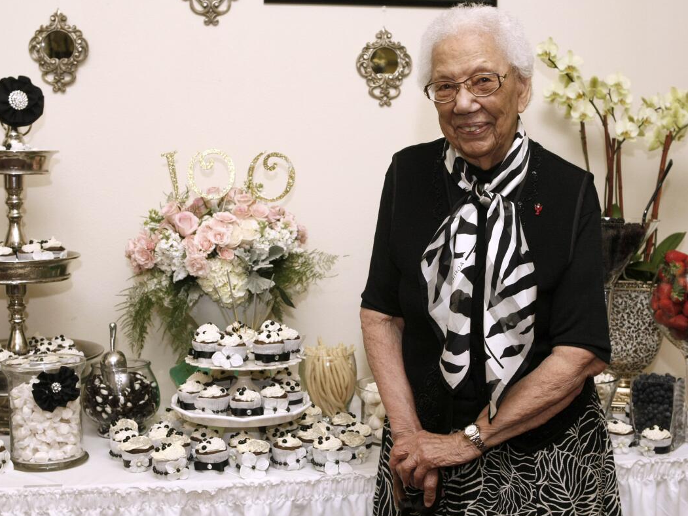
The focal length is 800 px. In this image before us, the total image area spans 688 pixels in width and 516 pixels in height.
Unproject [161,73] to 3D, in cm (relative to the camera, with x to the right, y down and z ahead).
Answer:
(-48, -49, 212)

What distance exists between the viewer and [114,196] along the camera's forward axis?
2.14 m

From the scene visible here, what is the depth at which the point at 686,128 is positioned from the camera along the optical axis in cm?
206

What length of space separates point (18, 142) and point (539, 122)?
1380mm

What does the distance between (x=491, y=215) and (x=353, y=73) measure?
952 millimetres

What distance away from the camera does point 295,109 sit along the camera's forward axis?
7.14ft

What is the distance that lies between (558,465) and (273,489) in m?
0.57

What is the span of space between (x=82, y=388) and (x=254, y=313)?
0.42 m

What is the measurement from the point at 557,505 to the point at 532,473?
0.07m

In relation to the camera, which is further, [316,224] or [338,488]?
[316,224]

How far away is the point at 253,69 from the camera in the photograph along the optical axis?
2.15m

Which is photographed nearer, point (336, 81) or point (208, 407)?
point (208, 407)

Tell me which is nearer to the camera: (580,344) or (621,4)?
(580,344)

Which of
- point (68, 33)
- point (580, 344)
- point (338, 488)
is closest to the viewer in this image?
point (580, 344)

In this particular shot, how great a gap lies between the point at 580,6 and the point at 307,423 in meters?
1.39

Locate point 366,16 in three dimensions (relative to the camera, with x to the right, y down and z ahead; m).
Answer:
(0.06, -0.66, 2.17)

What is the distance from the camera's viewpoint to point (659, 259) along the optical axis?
2.14 m

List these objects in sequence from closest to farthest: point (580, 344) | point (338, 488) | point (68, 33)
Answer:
1. point (580, 344)
2. point (338, 488)
3. point (68, 33)

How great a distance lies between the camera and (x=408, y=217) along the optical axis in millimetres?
1478

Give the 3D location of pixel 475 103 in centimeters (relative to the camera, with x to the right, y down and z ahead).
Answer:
(22, -26, 136)

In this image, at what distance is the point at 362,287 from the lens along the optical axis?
2258mm

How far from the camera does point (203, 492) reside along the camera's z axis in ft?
5.21

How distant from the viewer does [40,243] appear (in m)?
1.85
